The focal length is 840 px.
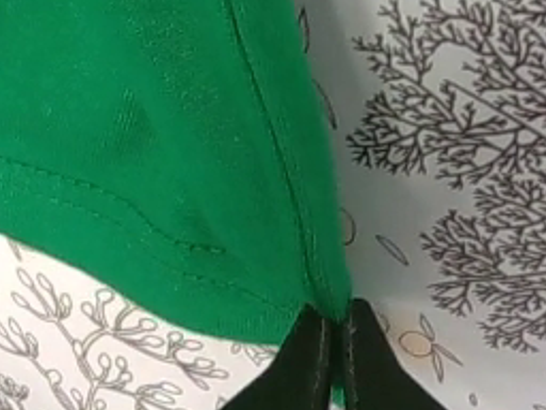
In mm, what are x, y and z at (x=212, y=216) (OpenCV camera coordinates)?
(-11, 2, 153)

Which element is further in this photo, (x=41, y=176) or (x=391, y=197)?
(x=41, y=176)

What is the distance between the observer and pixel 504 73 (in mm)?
120

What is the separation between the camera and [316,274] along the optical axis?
5.65 inches

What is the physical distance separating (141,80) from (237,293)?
0.048m

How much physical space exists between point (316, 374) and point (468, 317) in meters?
0.053

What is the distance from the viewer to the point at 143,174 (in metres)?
0.158

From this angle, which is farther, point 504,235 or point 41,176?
point 41,176

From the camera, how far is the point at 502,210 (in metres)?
0.134

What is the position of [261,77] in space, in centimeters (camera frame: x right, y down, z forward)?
(-0.2, -1.9, 12.8)

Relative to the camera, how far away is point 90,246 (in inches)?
6.90

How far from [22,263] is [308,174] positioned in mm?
89

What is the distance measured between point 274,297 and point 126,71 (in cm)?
5.1

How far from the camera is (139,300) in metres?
0.179

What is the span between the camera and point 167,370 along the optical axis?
0.198m

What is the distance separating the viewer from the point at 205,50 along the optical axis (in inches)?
5.16

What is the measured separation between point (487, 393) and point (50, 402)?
12.2cm

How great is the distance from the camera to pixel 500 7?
11.4cm

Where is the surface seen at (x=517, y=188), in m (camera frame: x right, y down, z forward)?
(0.039, -0.003, 0.130)

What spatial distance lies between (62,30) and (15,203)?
0.046m
